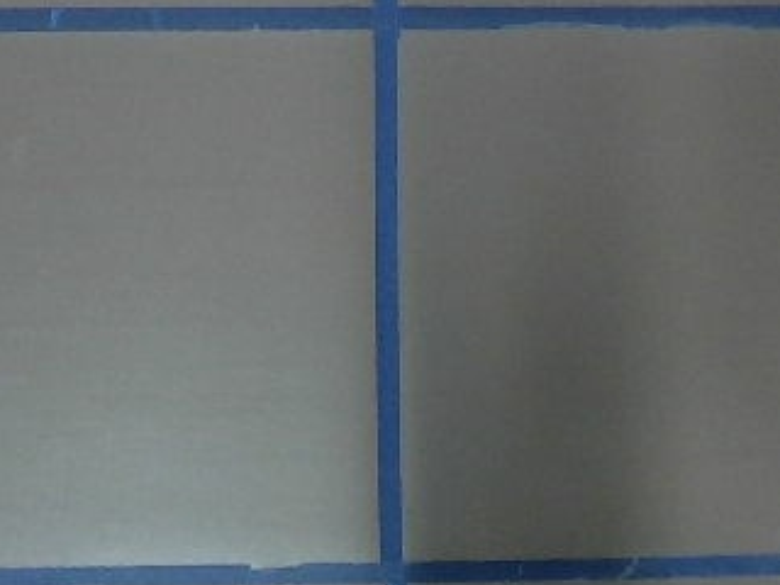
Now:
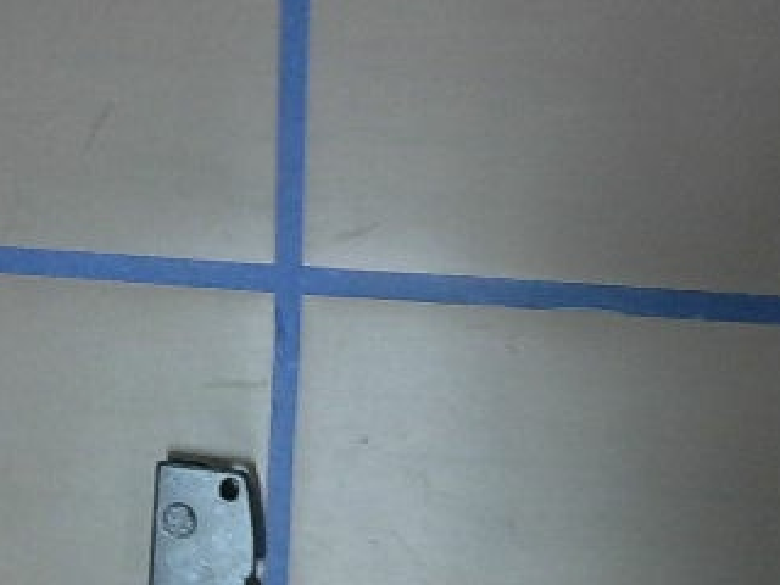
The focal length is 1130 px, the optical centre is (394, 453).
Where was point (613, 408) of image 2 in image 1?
out of view
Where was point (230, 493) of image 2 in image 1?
out of view
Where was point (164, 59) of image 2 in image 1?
out of view
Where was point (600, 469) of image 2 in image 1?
out of view
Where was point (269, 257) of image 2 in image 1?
out of view
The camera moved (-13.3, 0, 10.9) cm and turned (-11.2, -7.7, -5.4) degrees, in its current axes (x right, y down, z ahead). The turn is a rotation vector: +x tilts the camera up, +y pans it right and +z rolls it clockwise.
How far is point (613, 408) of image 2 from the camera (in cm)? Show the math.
Same point in image 1: out of view, so can't triangulate
Depth by eye ≈ 40.9 cm
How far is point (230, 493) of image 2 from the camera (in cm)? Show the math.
Same point in image 1: out of view, so can't triangulate
Depth by eye ≈ 42.9 cm
